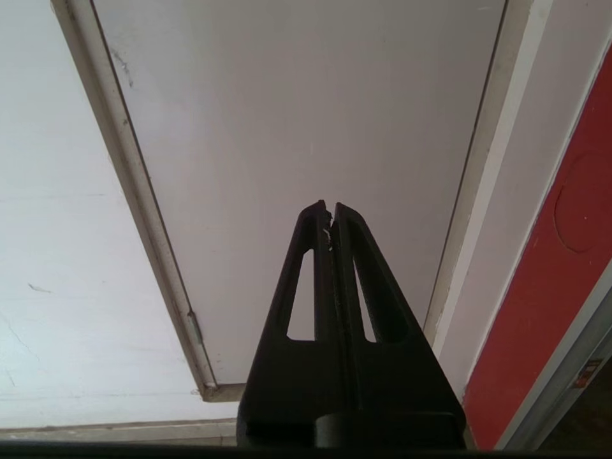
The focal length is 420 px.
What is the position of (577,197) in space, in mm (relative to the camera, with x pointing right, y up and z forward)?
(367, 43, 569)

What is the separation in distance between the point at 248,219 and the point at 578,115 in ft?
1.60

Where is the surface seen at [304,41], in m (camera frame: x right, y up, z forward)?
(-0.002, 0.232, 0.512)

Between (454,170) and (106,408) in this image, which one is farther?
(106,408)

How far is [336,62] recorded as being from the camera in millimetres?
532

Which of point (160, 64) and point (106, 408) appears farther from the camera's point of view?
point (106, 408)

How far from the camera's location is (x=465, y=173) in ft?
2.14

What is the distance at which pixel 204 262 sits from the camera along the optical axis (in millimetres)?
738

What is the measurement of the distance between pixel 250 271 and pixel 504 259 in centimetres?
44.5

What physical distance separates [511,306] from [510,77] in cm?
40.3

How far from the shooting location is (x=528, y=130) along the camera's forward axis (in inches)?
22.50

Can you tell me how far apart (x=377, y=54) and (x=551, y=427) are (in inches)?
28.29

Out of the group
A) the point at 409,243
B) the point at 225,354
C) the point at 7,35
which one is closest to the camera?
the point at 7,35

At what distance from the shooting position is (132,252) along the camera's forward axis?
67.6 cm

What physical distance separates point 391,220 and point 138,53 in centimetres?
44.9

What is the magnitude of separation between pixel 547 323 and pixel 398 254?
0.827 feet

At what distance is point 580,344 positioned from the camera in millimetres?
593

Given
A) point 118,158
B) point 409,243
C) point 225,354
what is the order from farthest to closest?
point 225,354 > point 409,243 > point 118,158

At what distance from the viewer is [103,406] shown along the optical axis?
1.00 meters

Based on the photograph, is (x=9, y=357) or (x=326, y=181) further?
(x=9, y=357)

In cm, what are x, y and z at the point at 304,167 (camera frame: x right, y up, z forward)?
(-0.3, 9.4, 62.6)

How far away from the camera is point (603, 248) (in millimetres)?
528

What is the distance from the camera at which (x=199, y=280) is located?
766 millimetres
